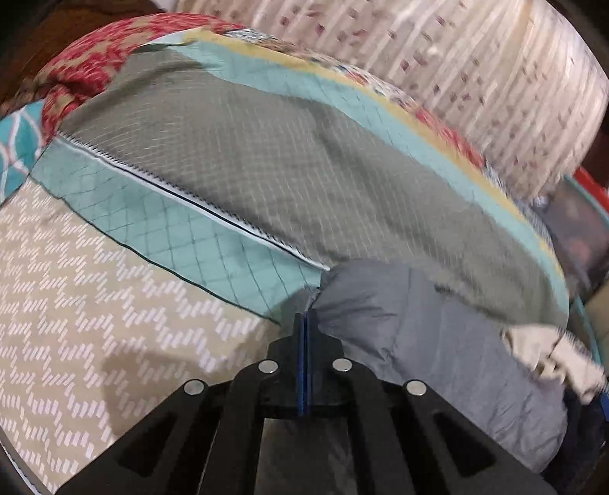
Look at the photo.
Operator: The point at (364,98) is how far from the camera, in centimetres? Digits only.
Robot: 33.4
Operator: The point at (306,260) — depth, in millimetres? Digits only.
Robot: 261
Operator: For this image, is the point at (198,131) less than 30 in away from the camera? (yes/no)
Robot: yes
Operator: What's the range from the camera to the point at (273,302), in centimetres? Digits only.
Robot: 23.2
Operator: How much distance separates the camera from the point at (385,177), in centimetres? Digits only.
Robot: 30.0
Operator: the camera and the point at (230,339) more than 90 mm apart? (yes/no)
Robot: yes
